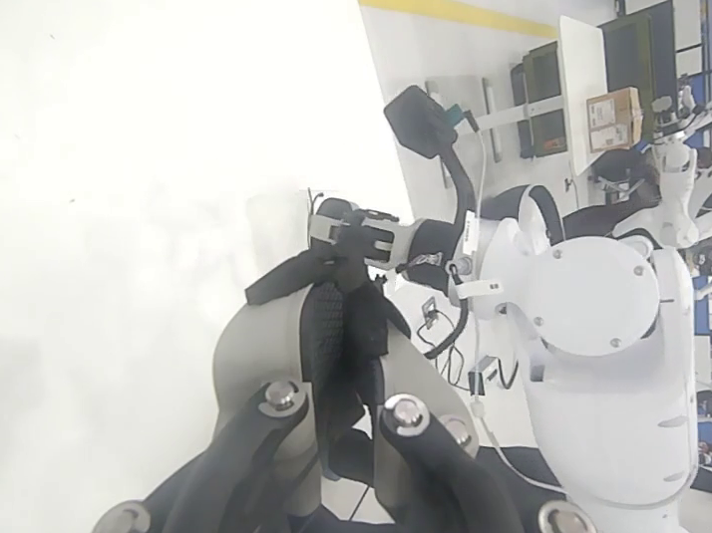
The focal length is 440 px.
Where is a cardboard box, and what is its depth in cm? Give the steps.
Position in the image: (615, 118)
Opposite edges: (607, 94), (620, 147)
Span in pixels = √((620 - 607)² + (147 - 94)²) = 55 px
Physical span ≈ 23.9 cm
Depth = focal length · physical span / span in pixels = 440 · 23.9 / 55 = 191.2 cm
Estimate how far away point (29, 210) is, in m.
0.290
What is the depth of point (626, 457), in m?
0.305
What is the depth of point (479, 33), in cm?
257.8
